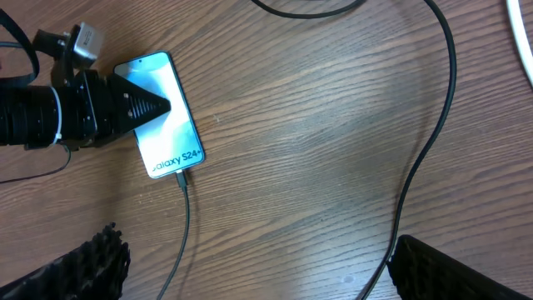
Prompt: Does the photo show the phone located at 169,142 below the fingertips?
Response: no

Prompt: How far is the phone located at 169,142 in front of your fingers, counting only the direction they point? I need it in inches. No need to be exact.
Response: approx. 10 inches

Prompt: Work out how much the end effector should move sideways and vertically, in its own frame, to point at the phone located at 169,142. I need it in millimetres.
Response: left by 131 millimetres and down by 75 millimetres

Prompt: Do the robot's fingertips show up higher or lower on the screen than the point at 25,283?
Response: higher

